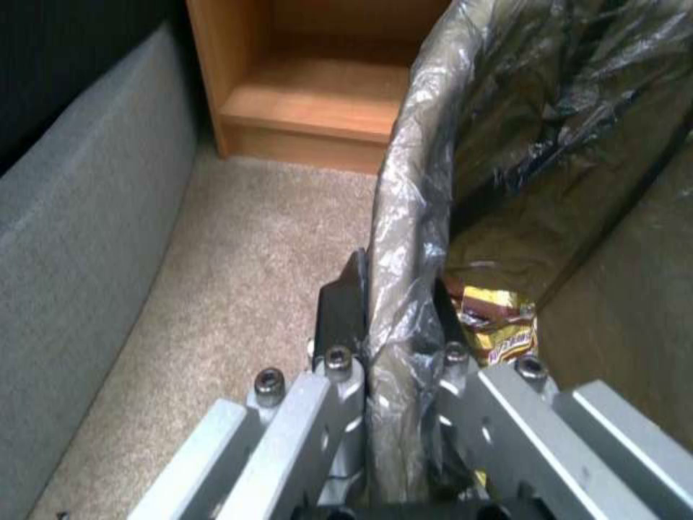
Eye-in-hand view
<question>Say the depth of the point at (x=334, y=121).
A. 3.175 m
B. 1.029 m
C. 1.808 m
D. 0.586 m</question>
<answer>D.</answer>
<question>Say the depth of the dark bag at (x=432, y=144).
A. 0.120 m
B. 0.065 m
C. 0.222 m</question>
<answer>A.</answer>
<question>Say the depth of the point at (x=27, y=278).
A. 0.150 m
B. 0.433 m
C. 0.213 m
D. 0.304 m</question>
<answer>D.</answer>
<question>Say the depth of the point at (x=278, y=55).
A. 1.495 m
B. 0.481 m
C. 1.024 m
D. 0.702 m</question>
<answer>D.</answer>
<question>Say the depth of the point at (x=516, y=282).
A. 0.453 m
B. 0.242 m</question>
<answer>B.</answer>
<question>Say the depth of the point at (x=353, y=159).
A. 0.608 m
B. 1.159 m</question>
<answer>A.</answer>
